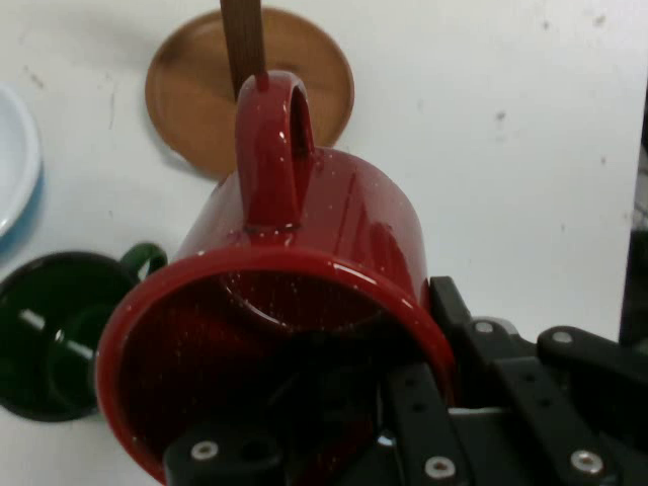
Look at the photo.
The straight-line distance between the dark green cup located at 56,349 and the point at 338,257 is 29.0 centimetres.
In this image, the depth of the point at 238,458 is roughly 10.8 centimetres.
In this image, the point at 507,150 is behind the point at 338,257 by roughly 32.9 centimetres.
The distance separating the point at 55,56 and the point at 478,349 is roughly 43.8 centimetres.
